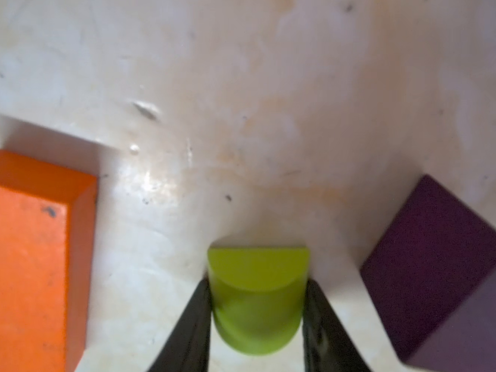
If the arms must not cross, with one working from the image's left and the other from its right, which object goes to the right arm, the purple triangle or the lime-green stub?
the purple triangle
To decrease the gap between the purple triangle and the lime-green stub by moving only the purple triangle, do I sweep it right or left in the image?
left
